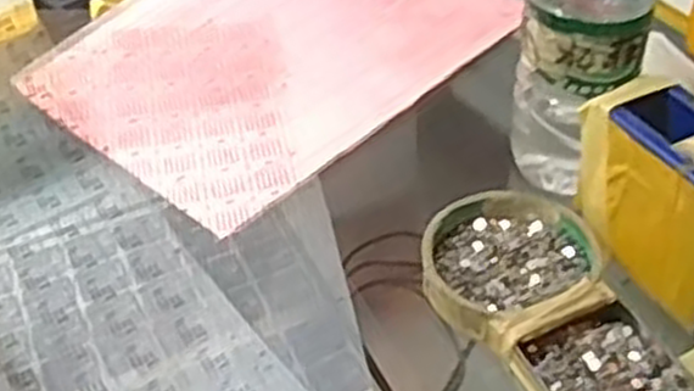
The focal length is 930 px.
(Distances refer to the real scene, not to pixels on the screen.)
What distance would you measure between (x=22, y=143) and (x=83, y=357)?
17.1 cm

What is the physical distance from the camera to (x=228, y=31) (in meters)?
0.632

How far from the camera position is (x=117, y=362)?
1.453 ft

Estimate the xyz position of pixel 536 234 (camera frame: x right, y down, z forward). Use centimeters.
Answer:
(9.6, 1.9, 48.1)

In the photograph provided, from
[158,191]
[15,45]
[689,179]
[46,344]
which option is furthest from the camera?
[15,45]

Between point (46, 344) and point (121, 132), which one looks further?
point (121, 132)

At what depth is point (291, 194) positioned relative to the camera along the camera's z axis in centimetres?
52.5

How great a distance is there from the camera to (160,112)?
58.2cm

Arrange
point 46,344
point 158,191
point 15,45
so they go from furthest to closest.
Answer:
point 15,45 → point 158,191 → point 46,344

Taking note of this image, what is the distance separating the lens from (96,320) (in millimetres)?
465

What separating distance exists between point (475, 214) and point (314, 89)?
0.163m

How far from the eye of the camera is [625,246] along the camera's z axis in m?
0.459

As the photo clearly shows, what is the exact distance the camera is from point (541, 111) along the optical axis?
48.8cm

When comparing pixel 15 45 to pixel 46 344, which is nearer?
pixel 46 344

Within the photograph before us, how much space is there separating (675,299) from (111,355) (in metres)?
0.265

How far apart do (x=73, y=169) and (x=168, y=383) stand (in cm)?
17.8

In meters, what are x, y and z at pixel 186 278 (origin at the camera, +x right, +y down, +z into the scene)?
(-0.082, 0.042, 0.481)

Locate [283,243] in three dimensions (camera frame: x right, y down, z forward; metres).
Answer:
(-0.034, 0.025, 0.496)

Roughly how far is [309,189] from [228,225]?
5.0 cm

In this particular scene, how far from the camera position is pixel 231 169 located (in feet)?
1.792

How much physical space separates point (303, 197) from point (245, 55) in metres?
0.144

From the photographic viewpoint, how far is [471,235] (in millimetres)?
483

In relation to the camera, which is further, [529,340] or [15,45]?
[15,45]
